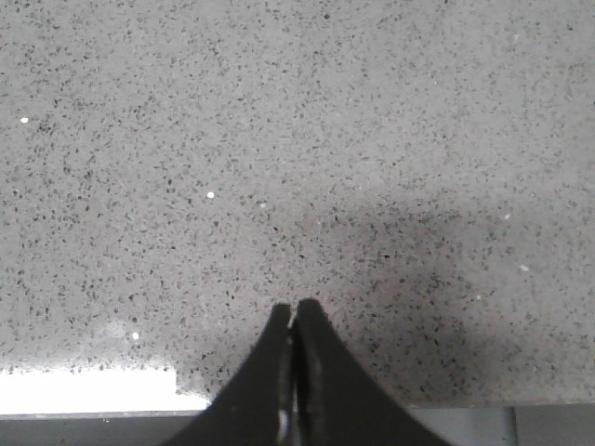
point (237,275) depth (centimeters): 23
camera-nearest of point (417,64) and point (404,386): point (404,386)
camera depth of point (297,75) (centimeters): 26
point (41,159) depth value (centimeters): 24
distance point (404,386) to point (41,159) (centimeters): 22
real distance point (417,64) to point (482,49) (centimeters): 4
